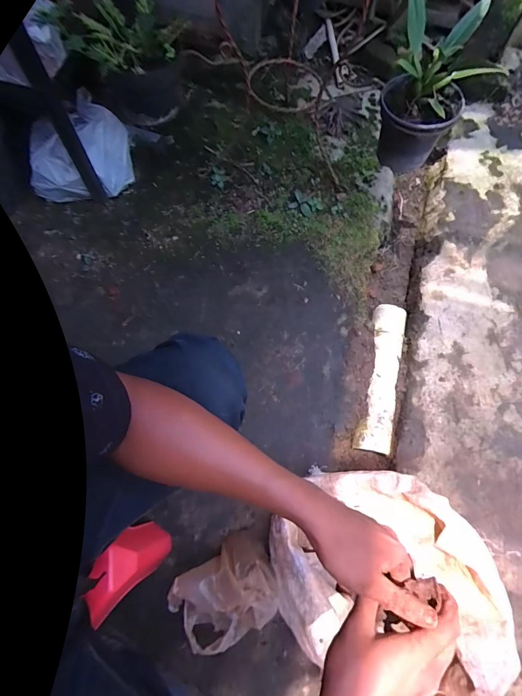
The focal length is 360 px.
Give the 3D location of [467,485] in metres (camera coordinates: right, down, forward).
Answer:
(0.447, 0.298, 0.774)

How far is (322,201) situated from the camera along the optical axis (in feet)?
3.353

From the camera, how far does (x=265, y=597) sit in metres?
0.572

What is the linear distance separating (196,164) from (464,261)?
801mm

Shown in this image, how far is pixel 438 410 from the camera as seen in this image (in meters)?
0.831

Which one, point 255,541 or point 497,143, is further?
point 497,143

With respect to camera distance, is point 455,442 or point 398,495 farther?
point 455,442

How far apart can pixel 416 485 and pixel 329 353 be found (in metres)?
0.363

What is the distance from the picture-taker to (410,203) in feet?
3.742

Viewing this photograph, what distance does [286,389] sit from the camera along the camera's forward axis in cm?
86.3

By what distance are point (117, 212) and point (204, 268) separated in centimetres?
30.4

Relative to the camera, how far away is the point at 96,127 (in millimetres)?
901

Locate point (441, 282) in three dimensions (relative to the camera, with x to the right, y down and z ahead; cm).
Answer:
(48.2, -17.5, 95.7)

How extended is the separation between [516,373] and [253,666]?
849mm

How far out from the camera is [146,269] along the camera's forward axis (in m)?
0.940

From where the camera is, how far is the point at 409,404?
0.848m

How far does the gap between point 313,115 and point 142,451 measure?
1.167 meters

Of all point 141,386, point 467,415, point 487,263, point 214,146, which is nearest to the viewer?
point 141,386

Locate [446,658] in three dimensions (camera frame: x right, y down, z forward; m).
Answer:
(0.169, 0.281, 0.325)

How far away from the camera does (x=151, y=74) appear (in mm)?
685

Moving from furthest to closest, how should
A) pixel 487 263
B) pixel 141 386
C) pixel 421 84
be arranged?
pixel 487 263
pixel 421 84
pixel 141 386

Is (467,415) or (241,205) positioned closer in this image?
(467,415)

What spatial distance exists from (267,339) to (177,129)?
0.741 m
